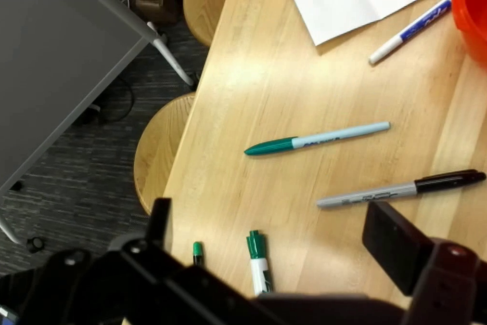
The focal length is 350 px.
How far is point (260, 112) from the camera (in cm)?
39.6
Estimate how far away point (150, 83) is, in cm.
174.0
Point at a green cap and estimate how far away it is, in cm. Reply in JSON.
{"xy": [256, 245], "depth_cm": 35.7}
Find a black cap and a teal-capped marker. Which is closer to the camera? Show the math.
Black cap: at (447, 182), depth ~ 29.8 cm
Teal-capped marker: at (315, 138), depth ~ 35.3 cm
Compare the depths: 29.8 < 35.3
Answer: black cap
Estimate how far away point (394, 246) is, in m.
0.135
